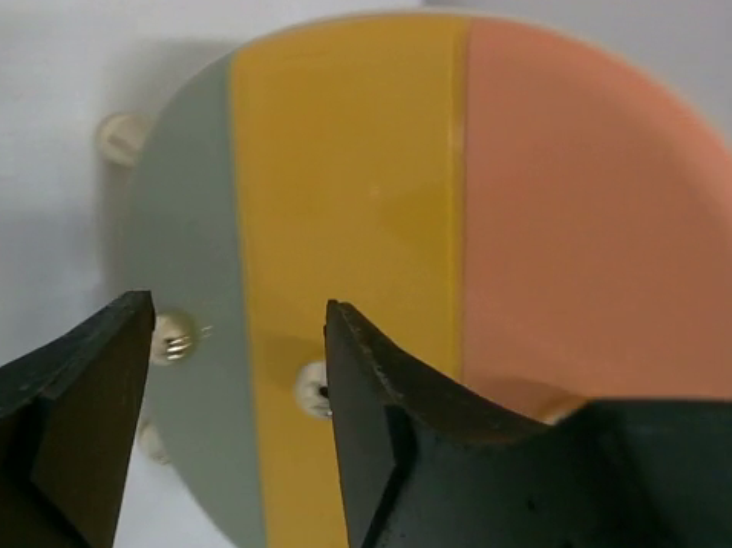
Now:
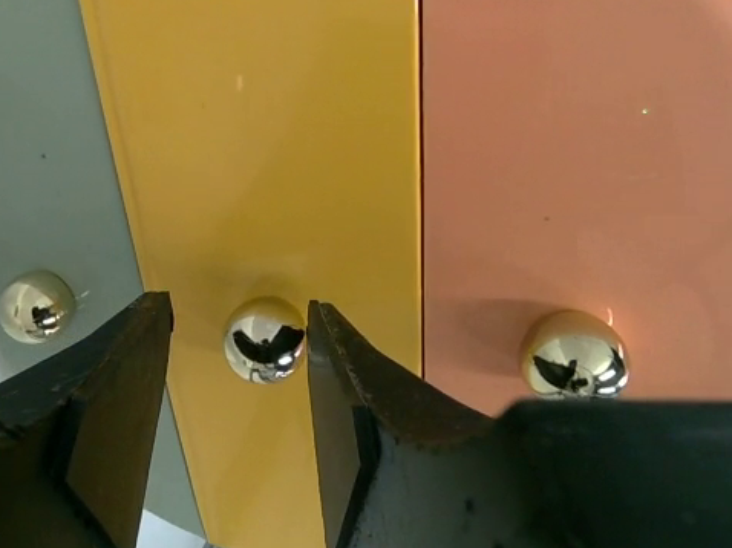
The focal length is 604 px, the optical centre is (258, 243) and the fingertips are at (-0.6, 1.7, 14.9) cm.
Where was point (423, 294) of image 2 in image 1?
[462, 364]
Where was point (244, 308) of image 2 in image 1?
[315, 355]
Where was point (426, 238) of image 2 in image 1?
[465, 316]
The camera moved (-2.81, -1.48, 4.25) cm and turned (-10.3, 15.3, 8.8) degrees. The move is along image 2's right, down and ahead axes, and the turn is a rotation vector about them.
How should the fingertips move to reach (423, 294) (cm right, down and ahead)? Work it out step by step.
Same point in image 1: (462, 364)
Lens distortion: small
Corrected for the turn = (462, 364) rotated by (10.3, -15.3, -8.8) degrees = (299, 232)
Parallax in x = 299 - 423 = -124 px
Pixels from centre = 299 - 258 = 41 px
Depth = (focal length × move right - pixels from centre × move ahead) / parallax = (604 × (-2.81) - 41 × 4.25) / (-124) = (-1697.24 - 174.25) / (-124) = -1871.49 / (-124) = 15.1 cm
Right of the camera = (x - centre x) × depth / focal length = (423 - 258) × 15.1 / 604 = 4.1 cm
Down from the camera = (y - centre y) × depth / focal length = (294 - 243) × 15.1 / 604 = 1.3 cm
From the fingertips = (right, down, depth) - fingertips = (4.1, 1.3, 15.1) - (-0.6, 1.7, 14.9) = (4.7, -0.4, 0.2) cm
Would closing now pinch that exact spot? maybe
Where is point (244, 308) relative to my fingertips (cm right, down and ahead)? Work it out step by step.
Same point in image 1: (315, 355)
Lens distortion: small
Corrected for the turn = (315, 355) rotated by (10.3, -15.3, -8.8) degrees = (161, 248)
Parallax in x = 161 - 244 = -83 px
Pixels from centre = 161 - 258 = -97 px
Depth = (focal length × move right - pixels from centre × move ahead) / parallax = (604 × (-2.81) - (-97) × 4.25) / (-83) = (-1697.24 - (-412.25)) / (-83) = -1284.99 / (-83) = 15.5 cm
Right of the camera = (x - centre x) × depth / focal length = (244 - 258) × 15.5 / 604 = -0.4 cm
Down from the camera = (y - centre y) × depth / focal length = (308 - 243) × 15.5 / 604 = 1.7 cm
From the fingertips = (right, down, depth) - fingertips = (-0.4, 1.7, 15.5) - (-0.6, 1.7, 14.9) = (0.2, 0.0, 0.6) cm
Would closing now pinch that exact spot? yes
